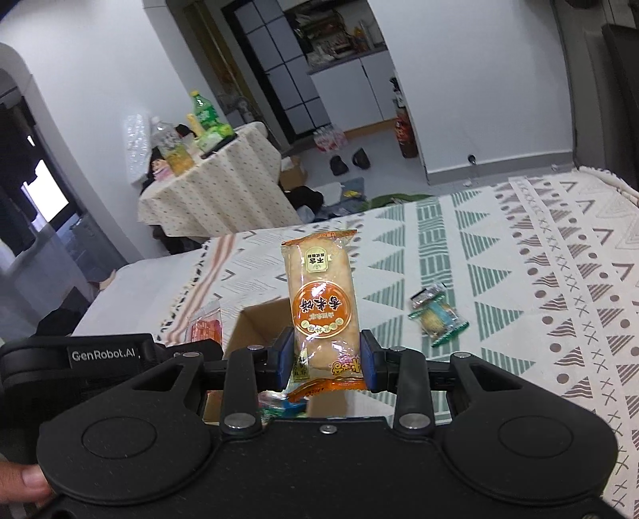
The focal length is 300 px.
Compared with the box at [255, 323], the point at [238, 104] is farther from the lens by 231 centimeters.
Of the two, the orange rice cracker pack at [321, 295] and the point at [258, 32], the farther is the point at [258, 32].
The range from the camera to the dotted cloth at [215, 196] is 94 centimeters.
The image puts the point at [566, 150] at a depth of 117 centimeters.
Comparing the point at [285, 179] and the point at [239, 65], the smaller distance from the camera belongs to the point at [285, 179].
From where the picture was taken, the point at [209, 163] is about 88 centimeters away.
